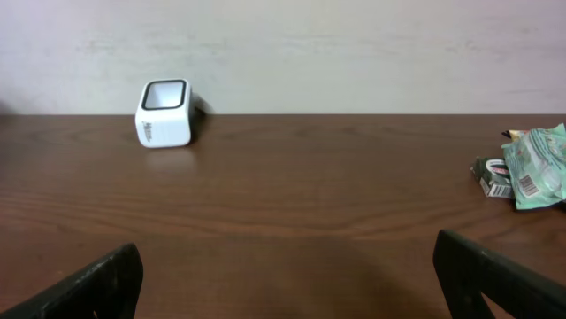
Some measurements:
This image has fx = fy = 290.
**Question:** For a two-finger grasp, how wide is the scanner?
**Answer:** 91 millimeters.

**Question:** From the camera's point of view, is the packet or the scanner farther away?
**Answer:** The scanner.

